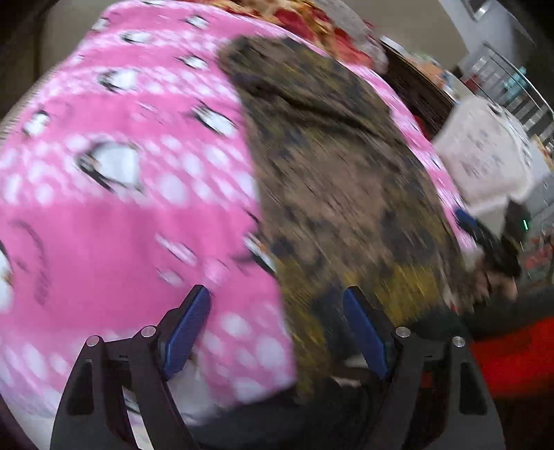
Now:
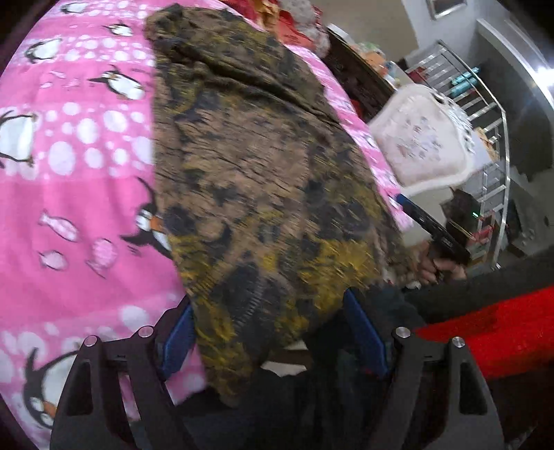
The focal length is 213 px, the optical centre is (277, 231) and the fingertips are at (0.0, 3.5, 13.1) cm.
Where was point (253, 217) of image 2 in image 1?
[339, 243]
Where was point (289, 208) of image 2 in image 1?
[367, 235]
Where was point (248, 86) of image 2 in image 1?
[324, 118]
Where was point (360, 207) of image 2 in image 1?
[427, 233]
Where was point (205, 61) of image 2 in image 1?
[283, 95]
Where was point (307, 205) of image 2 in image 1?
[382, 232]
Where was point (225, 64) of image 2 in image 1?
[302, 99]
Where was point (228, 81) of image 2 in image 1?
[307, 115]
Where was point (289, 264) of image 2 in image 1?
[367, 284]
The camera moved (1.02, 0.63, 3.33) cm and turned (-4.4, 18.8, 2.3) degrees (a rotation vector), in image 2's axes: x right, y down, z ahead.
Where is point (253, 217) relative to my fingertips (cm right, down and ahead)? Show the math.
Same point in image 1: (339, 243)
Lens distortion: too large to triangulate
Depth ~ 15.1 cm
Right of the camera = (x - centre x) * depth / focal length = (253 - 277) * 15.1 / 213 = -1.7 cm
Down from the camera = (y - centre y) * depth / focal length = (217 - 231) * 15.1 / 213 = -1.0 cm
From the fingertips = (right, down, depth) - fingertips = (-1.7, -1.0, 15.1) - (0.0, 3.5, 13.1) = (-1.7, -4.5, 2.0) cm
Is that point where the fingertips would close? no
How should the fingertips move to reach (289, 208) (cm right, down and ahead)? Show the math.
Same point in image 1: (367, 235)
Lens distortion: small
With the camera's turn undone = (367, 235) rotated by (4.4, -18.8, -2.3) degrees = (292, 217)
Shift in y = 217 - 208 = 9 px, too small to triangulate
Depth ~ 17.9 cm
Right of the camera = (x - centre x) * depth / focal length = (289 - 277) * 17.9 / 213 = 1.0 cm
Down from the camera = (y - centre y) * depth / focal length = (208 - 231) * 17.9 / 213 = -1.9 cm
From the fingertips = (right, down, depth) - fingertips = (1.0, -1.9, 17.9) - (0.0, 3.5, 13.1) = (1.0, -5.4, 4.8) cm
Is that point where the fingertips would close? no
